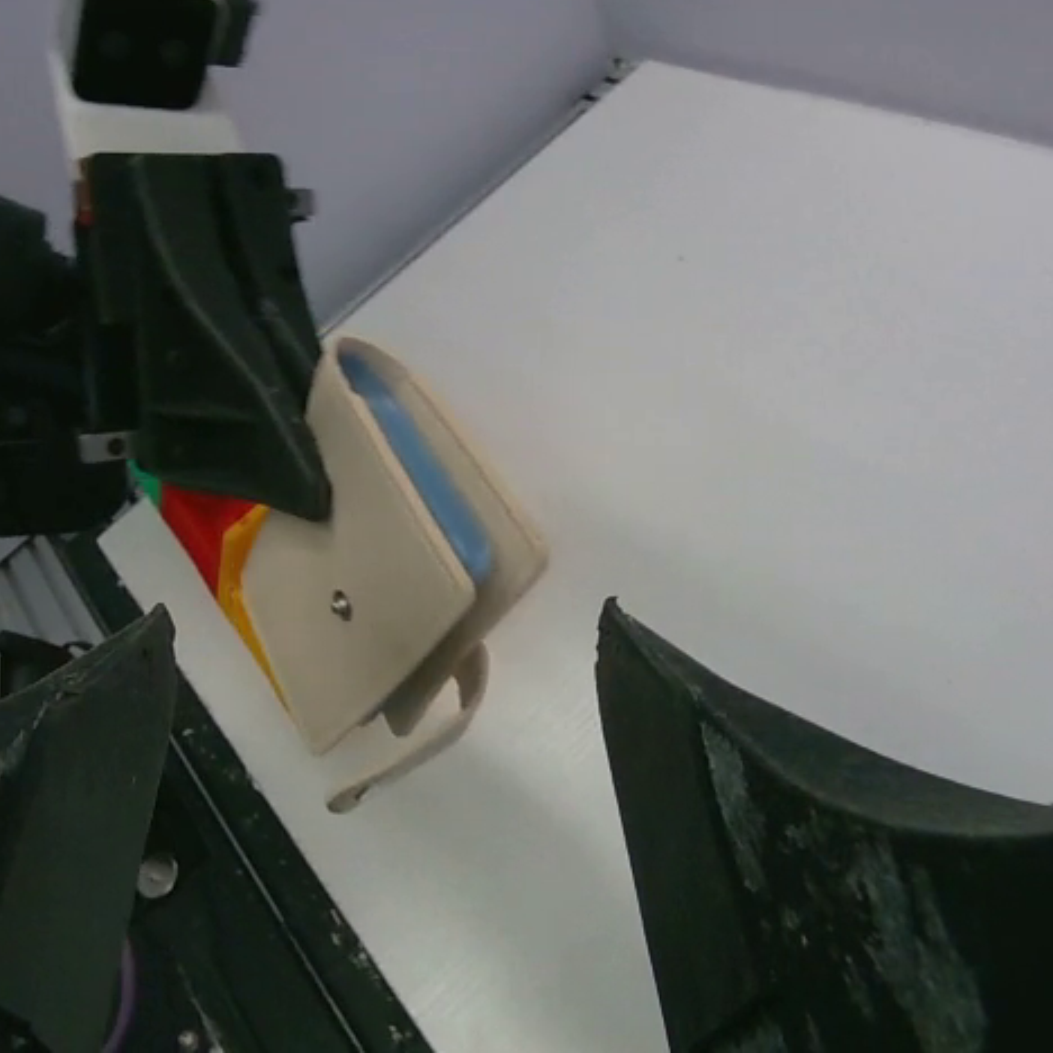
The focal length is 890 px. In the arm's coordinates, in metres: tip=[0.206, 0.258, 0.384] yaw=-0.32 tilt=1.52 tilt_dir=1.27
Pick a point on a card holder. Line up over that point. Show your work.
Card holder: at (372, 604)
Spot straight below the gripper: (685, 985)
Offset right in the picture ~ -0.029 m
Offset up in the picture ~ 0.046 m
Picture right, in the arm's axes = (cos(yaw), sin(yaw)) = (cos(-0.32), sin(-0.32)) = (0.949, -0.315)
Picture up, in the arm's axes = (-sin(yaw), cos(yaw)) = (0.315, 0.949)
Move = offset right * picture right + offset up * picture up = -0.029 * (0.949, -0.315) + 0.046 * (0.315, 0.949) = (-0.013, 0.053) m
Target = tip + move = (0.206, 0.258) + (-0.013, 0.053) = (0.193, 0.311) m
Length of the move = sqrt((-0.013)**2 + 0.053**2) = 0.055 m
Already lined up (within 0.02 m)? 0.055 >= 0.02, so no
